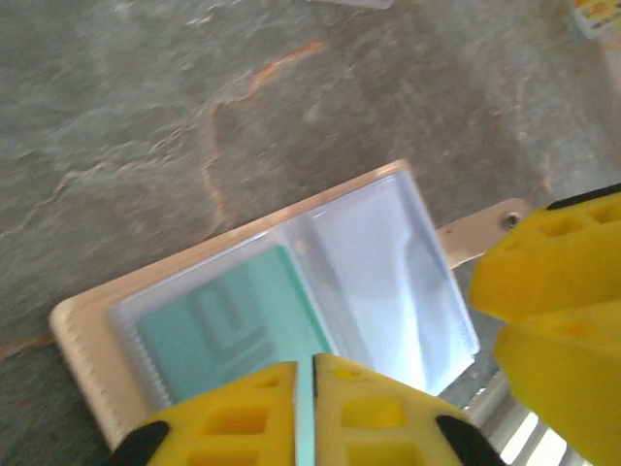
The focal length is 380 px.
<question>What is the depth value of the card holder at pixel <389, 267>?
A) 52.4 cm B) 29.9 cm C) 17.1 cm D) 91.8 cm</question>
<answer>C</answer>
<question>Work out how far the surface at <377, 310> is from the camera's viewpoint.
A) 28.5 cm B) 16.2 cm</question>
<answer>B</answer>
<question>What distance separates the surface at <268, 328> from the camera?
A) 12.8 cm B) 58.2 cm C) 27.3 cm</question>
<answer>A</answer>
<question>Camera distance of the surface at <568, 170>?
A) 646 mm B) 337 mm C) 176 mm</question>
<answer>B</answer>
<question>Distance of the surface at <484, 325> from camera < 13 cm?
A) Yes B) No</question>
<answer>B</answer>
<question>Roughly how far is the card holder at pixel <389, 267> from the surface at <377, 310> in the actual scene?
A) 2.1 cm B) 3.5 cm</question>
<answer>A</answer>
